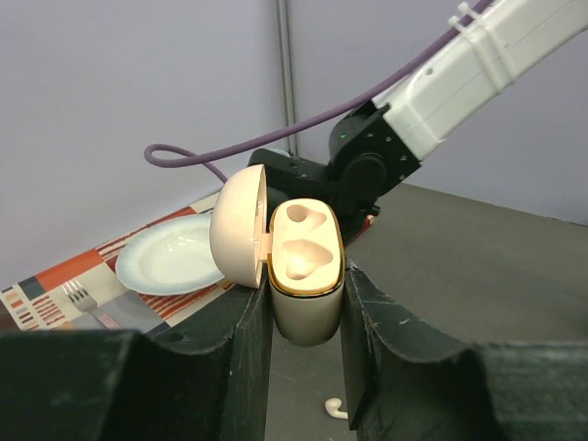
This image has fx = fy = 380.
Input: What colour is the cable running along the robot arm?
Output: The cable is purple.
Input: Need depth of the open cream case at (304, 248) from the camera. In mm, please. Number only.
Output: 118
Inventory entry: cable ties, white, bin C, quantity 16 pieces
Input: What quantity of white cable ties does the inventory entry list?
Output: The entry lists 16 pieces.
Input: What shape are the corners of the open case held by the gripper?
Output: The case has rounded corners.
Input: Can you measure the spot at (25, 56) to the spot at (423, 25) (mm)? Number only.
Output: 670
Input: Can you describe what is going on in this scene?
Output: A dark gripper is holding a small open case above a grey surface. Behind it are a white plate and a fork on a patterned mat, along with part of a white and black robot arm. Plain pale walls fill the background.
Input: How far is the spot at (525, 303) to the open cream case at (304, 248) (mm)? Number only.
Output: 510
